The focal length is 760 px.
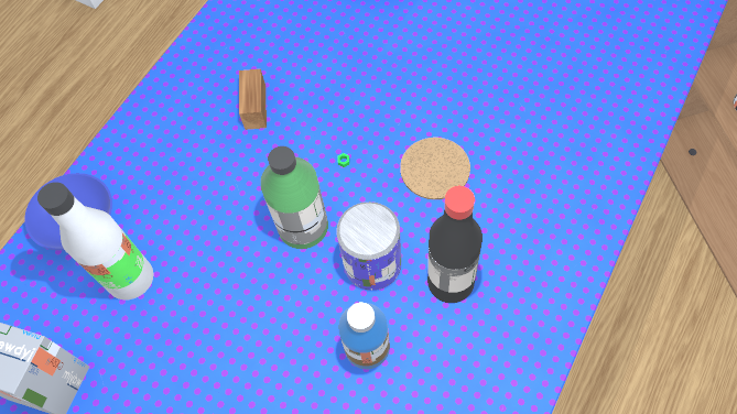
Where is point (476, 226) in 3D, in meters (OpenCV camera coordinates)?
(0.117, 0.021, 0.821)

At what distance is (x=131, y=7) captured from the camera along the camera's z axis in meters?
2.278

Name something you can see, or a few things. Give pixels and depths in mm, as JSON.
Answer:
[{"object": "can", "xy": [370, 244], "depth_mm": 875}, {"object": "bottle", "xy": [454, 248], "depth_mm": 815}]

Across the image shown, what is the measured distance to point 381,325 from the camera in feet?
2.784

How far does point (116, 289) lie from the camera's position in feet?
3.104

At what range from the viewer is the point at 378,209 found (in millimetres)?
894

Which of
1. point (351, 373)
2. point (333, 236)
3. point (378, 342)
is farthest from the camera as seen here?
point (333, 236)

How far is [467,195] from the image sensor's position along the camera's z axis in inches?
29.94

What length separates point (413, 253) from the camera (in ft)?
3.234

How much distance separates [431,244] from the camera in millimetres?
838

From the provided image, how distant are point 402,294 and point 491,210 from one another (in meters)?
0.167

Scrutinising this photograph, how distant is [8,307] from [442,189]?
0.571 metres

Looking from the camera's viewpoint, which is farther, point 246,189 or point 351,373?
point 246,189

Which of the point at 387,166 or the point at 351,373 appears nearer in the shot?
the point at 351,373

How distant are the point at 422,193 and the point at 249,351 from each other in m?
0.302

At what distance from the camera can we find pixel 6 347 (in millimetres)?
830

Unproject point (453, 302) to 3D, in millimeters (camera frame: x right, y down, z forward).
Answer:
(106, 119, 949)

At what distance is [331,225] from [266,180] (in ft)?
0.505
